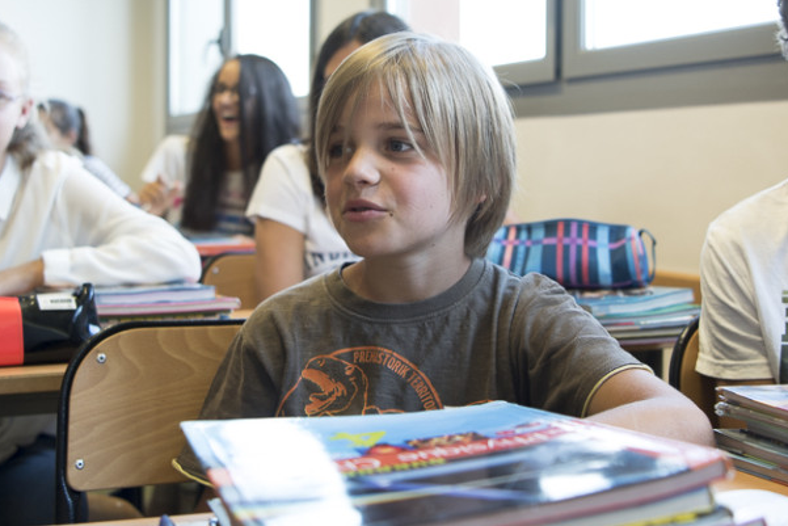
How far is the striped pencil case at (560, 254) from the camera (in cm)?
225.8
